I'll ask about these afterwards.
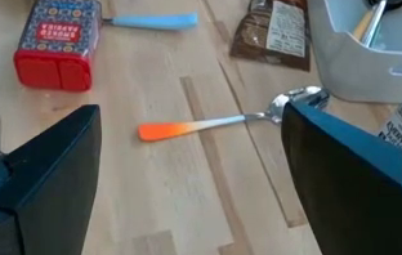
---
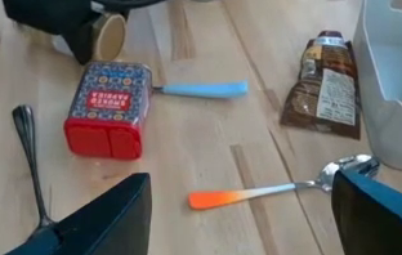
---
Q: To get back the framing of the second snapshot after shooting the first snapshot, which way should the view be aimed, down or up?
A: up
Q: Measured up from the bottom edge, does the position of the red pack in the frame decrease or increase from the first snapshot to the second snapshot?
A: decrease
